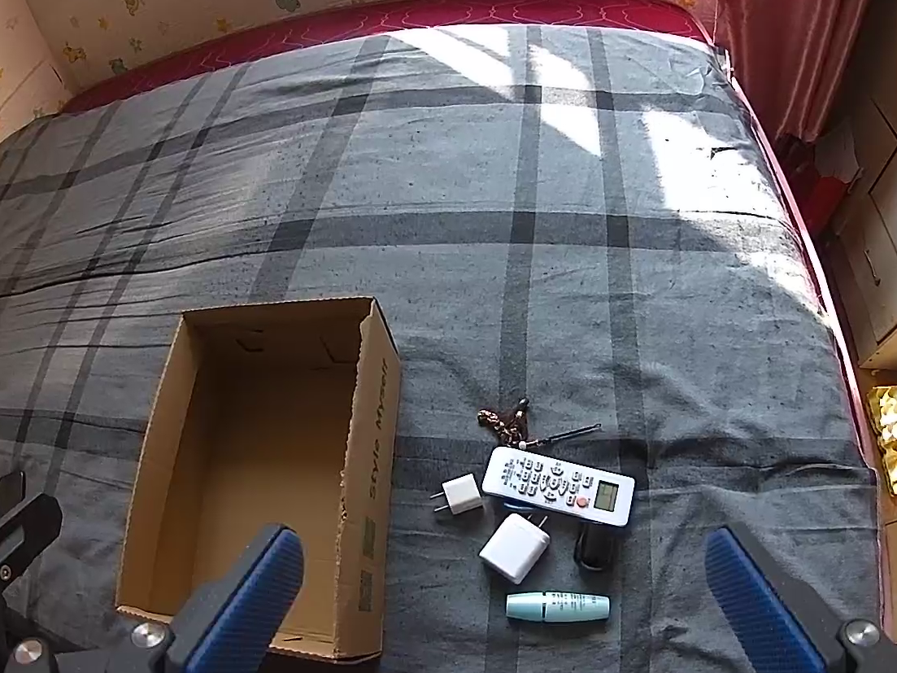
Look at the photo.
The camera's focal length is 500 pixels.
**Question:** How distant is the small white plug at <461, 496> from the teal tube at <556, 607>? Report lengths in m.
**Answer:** about 0.128 metres

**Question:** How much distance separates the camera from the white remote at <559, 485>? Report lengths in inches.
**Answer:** about 17.4 inches

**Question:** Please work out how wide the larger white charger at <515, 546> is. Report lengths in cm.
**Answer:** about 4.5 centimetres

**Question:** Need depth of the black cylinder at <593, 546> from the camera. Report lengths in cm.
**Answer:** about 40.5 centimetres

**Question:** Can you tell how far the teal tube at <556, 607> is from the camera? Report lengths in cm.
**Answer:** about 38.7 centimetres

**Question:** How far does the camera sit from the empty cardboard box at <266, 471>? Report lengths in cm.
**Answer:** about 46.6 centimetres

